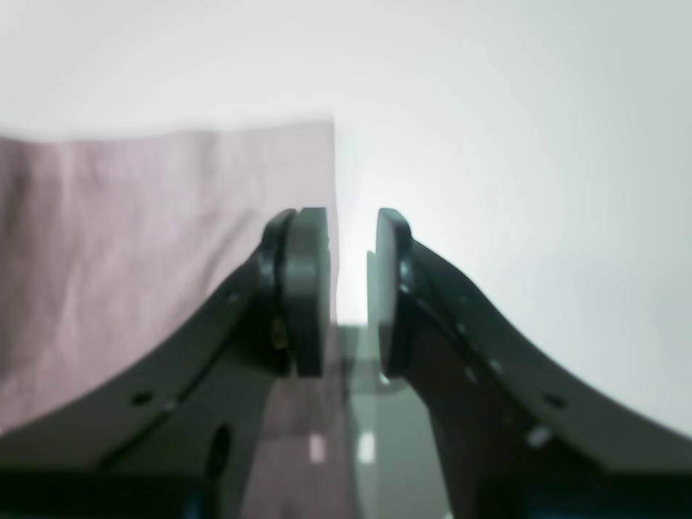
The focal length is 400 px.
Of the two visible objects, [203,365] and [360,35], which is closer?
[203,365]

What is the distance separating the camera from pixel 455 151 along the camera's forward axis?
0.529 ft

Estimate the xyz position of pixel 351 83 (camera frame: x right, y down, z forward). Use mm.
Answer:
(3, -74, 167)

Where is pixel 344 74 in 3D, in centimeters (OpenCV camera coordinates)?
(0.0, -7.8, 16.7)

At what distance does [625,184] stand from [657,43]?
0.218 feet

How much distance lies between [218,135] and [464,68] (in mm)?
107

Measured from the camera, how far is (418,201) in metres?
0.16

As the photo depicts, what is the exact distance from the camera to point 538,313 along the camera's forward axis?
15.2 centimetres

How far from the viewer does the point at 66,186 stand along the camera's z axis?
0.564ft

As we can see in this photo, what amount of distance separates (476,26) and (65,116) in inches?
6.98

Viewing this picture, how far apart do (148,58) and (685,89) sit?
0.23 metres

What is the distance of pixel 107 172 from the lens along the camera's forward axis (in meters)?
0.17

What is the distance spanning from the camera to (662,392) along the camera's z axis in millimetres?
146

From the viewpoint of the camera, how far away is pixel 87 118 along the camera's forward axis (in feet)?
0.56

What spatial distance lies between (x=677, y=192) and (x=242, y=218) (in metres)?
0.18

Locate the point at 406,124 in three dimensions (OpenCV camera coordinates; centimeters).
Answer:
(2.6, -5.6, 16.4)

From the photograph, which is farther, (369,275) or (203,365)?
(369,275)

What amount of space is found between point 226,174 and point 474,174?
102mm

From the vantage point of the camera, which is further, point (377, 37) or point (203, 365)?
point (377, 37)

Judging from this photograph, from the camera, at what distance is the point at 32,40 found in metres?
0.18

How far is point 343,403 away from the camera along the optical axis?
0.498ft
